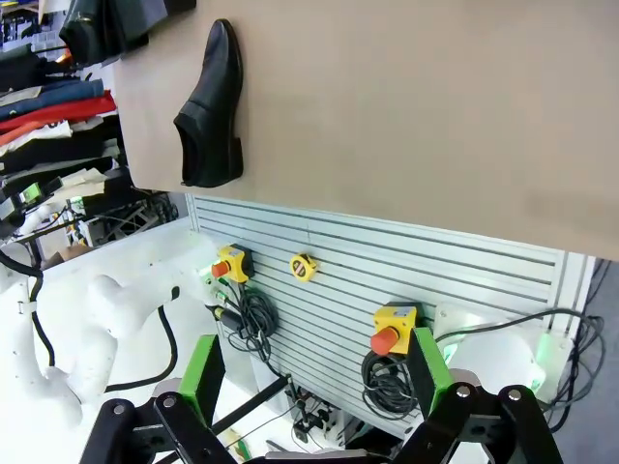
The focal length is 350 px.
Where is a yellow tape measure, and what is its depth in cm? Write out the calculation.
Position in the image: (304, 266)
Opposite edges: (293, 257), (312, 276)
Span in the image = sqrt((312 - 293)**2 + (276 - 257)**2) = 27 px
Real span ~ 5.9 cm
Distance = focal length * real span / span in the image = 350 * 5.9 / 27 = 76.5 cm
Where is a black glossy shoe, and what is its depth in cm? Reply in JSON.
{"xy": [205, 120], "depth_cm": 48.6}
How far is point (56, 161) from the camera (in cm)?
139.2
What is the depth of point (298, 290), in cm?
82.7
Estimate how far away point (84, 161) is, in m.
1.539
